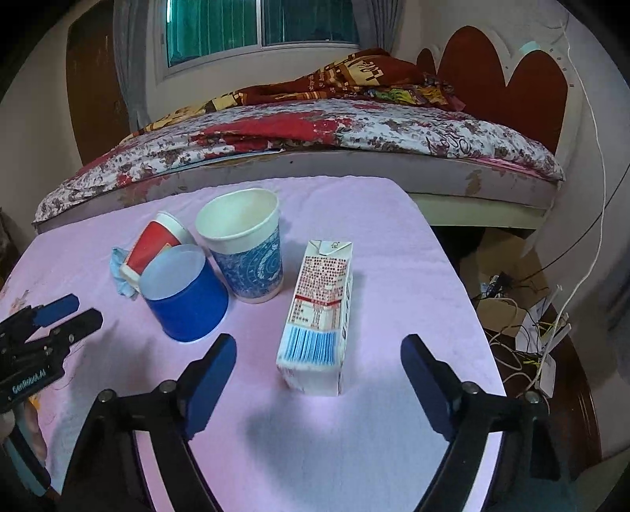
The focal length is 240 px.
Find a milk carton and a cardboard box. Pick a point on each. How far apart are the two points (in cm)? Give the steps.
Milk carton: pixel (319, 315), depth ≈ 14.7 cm
Cardboard box: pixel (523, 307), depth ≈ 57.7 cm
Difference in the image plane ≈ 68.7 cm
Depth difference = 57.7 - 14.7 = 43.0 cm
Total distance = √(difference in the image plane² + depth difference²) = √(68.7² + 43.0²) = 81.0 cm
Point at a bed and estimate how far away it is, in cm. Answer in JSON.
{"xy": [315, 133], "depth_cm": 42.7}
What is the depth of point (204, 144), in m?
0.423
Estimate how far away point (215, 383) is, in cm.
8.6
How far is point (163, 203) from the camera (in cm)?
39.0
